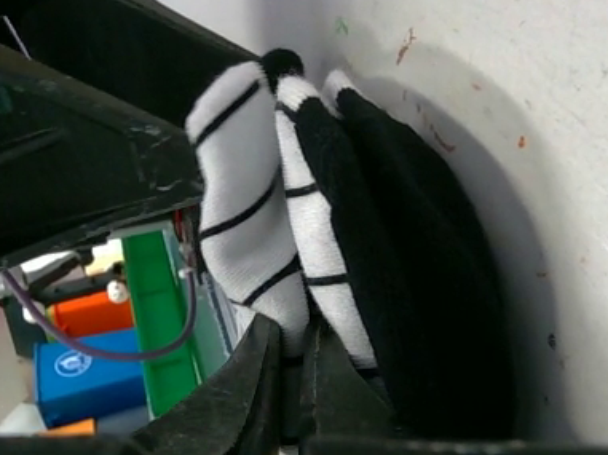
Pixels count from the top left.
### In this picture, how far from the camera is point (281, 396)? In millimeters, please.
90 millimeters, roughly.

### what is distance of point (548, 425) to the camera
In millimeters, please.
88 millimeters, roughly.

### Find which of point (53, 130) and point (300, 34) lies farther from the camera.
Point (300, 34) is farther.

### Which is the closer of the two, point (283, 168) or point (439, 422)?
Point (439, 422) is the nearer one.

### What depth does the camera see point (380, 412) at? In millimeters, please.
Around 84 millimeters.

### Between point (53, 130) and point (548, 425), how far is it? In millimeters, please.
Estimated: 115 millimeters.

